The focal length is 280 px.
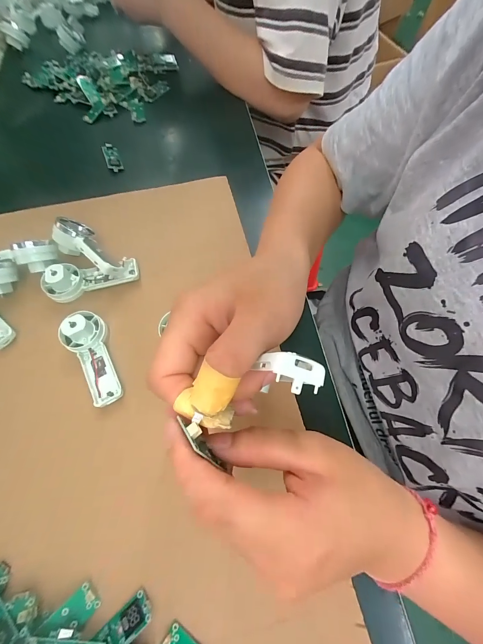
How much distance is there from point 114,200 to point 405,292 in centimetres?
33.7

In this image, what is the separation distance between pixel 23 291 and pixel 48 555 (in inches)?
9.35

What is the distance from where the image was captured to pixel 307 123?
53.1cm

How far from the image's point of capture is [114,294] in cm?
30.2

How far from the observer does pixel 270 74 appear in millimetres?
392

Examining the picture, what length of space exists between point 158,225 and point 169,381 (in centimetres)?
25.4

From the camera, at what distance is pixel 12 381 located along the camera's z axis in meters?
0.273

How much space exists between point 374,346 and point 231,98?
444mm

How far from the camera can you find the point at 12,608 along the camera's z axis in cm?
19.0

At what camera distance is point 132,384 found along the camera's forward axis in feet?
0.858

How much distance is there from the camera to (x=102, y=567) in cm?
20.5

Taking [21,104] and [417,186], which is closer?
[417,186]

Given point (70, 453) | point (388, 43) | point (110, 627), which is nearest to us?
point (110, 627)

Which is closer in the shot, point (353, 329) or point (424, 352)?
point (424, 352)

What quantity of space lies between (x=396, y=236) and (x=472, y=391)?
11.6 cm

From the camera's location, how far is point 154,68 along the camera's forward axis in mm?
472

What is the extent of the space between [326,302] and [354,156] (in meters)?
0.168

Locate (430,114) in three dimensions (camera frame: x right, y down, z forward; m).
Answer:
(0.127, -0.139, 0.190)

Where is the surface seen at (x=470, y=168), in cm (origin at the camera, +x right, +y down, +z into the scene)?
(13.0, -8.7, 16.1)

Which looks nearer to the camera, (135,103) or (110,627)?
(110,627)

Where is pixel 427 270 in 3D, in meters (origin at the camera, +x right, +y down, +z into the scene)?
(0.119, -0.033, 0.181)

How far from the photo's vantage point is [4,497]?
22.7 cm

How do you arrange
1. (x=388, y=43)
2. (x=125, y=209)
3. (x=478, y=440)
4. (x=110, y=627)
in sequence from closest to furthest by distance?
(x=478, y=440), (x=110, y=627), (x=125, y=209), (x=388, y=43)
